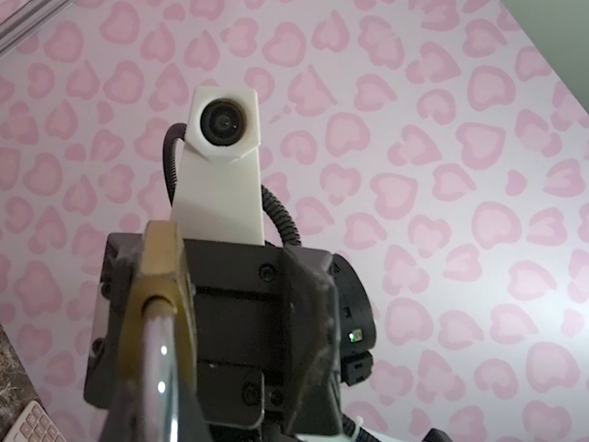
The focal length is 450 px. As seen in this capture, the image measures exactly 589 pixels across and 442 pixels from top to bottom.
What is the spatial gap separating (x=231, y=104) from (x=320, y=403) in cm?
12.8

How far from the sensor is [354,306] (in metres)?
0.302

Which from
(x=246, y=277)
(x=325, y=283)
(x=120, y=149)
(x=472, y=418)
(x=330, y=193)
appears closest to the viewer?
(x=325, y=283)

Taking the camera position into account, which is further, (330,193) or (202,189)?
(330,193)

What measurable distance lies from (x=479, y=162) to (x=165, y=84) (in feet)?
1.684

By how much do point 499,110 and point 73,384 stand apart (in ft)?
2.648

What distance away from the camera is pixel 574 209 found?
86.0cm

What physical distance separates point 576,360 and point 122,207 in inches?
28.14

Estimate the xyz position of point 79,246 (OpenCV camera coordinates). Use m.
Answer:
(-0.364, 0.046, 0.722)

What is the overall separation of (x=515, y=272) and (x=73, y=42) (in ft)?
2.581

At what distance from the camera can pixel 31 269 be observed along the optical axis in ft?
2.325

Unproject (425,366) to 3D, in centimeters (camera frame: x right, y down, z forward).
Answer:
(18.1, 20.1, 83.5)

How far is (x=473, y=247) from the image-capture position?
0.837m

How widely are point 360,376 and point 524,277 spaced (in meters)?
0.620

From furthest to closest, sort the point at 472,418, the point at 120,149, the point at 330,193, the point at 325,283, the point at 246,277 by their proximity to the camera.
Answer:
the point at 472,418 > the point at 330,193 > the point at 120,149 > the point at 246,277 > the point at 325,283

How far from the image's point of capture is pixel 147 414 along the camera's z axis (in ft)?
0.259

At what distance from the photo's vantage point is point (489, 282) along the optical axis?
843mm

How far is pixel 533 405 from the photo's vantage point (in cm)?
85.8

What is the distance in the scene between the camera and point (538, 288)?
0.855 m

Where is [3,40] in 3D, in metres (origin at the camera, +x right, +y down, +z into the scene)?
(-0.483, -0.281, 0.636)

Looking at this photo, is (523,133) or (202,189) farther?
(523,133)

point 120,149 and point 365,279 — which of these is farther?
point 365,279

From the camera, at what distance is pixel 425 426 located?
0.839 m
